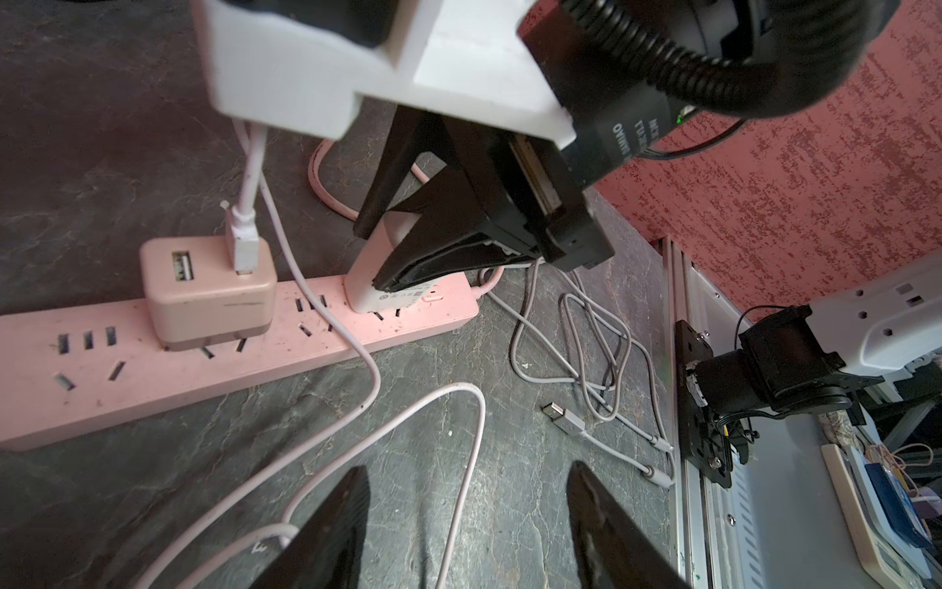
Going sideways from the left border of the picture to the white plug near (367, 270), would the path cross the pink USB adapter near (208, 295)'s horizontal position?
A. yes
B. no
Answer: A
If the gripper pushed the black module near (612, 137) sideways away from itself, which way would the black module near (612, 137) slide, left or right, from the camera's view?
A. left
B. right
Answer: B
If the white plug near (367, 270) is tapped gently on its left side as the camera sees it, so it shifts a bit, are the black module near (612, 137) and the white plug near (367, 270) further apart or closer together afterwards?
A. further apart
B. closer together
Answer: B
If the image is read out row by row starting from the top, is the white plug near (367, 270) reached before the black module near (612, 137)?
A. no
B. yes
Answer: A
Advising a photographer using on-camera flash on two matching objects: which risks being underexposed, the white plug near (367, 270) or the black module near (612, 137)?
A. the white plug
B. the black module
Answer: A
For a narrow frame that holds only half the photo, right or left, which half should go in so the pink USB adapter near (208, 295) is included?
A. right
B. left
Answer: B
